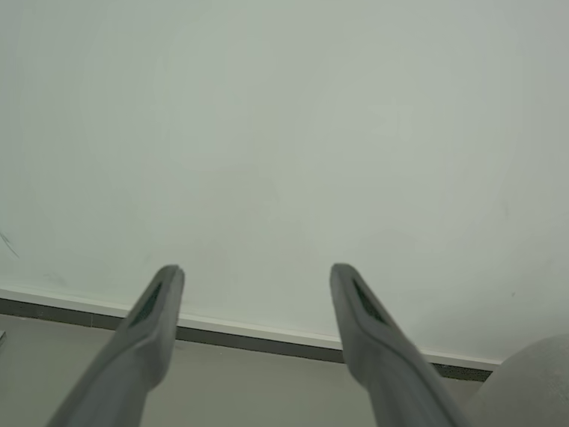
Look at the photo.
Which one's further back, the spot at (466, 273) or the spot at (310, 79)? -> the spot at (466, 273)
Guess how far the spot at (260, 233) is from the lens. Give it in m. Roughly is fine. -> 0.68 metres
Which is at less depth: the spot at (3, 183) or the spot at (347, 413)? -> the spot at (3, 183)
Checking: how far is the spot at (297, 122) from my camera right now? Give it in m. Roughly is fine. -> 0.61 metres
